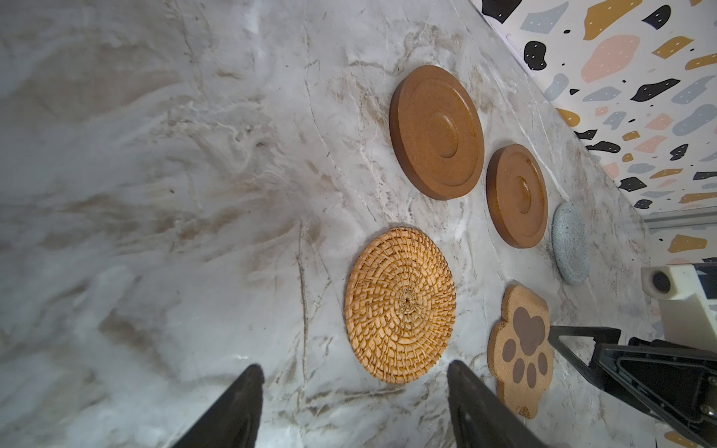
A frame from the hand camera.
### Pixel (203, 55) further away than pixel (93, 216)? Return JSON.
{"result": true}

### Is pixel (504, 409) nearer than 10 centimeters to the camera or not? Return JSON.
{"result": true}

### Let me know the depth of pixel (302, 393). Answer in centimetres. Return JSON.
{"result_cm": 14.9}

### Quick check: how far is pixel (303, 428) from pixel (96, 362)? Answer in centimetres. Return JSON.
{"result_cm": 10.5}

### Which one's further back, pixel (345, 376) or pixel (96, 362)? Return JSON.
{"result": "pixel (345, 376)"}

### How far does pixel (504, 409) sit from pixel (93, 216)? Answer in centimetres. Return JSON.
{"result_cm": 16.9}

### Determine the distance from pixel (203, 55) to pixel (302, 393). Answer in centimetres. Return JSON.
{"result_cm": 18.7}

### How far away does pixel (303, 428) sit from the point where this was shot? Answer in centimetres. Return JSON.
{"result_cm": 14.7}

